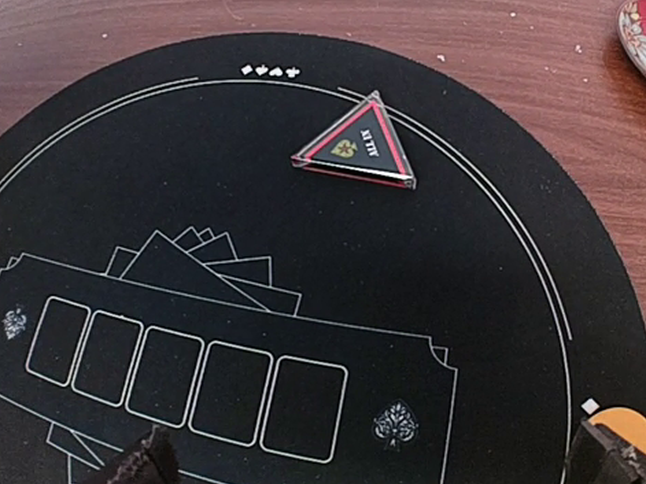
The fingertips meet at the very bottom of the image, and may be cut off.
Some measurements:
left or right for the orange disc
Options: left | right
right
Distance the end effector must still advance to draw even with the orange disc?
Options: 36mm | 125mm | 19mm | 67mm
67mm
